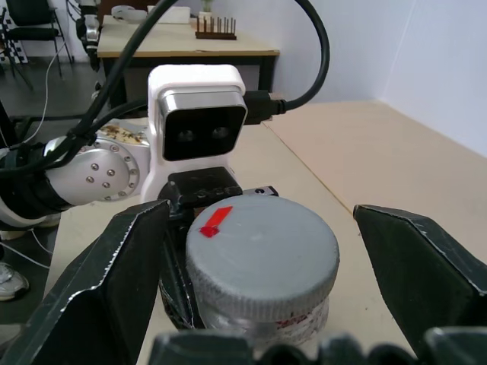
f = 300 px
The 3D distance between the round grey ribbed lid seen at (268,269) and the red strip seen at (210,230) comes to 2.3 centimeters.
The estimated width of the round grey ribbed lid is 4.7 centimeters.
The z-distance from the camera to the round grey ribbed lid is 8.5 centimeters.
